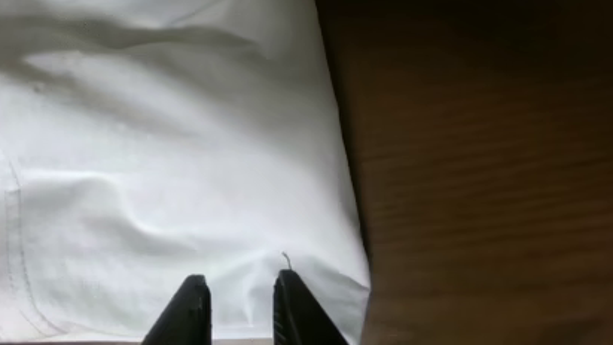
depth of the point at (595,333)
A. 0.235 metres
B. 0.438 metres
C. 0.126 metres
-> A.
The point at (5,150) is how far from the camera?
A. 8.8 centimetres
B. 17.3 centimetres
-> B.
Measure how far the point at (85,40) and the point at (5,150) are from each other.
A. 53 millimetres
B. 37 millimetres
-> A.
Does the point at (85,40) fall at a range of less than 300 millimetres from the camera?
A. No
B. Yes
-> B.
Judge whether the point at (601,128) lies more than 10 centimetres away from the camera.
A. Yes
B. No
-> A.
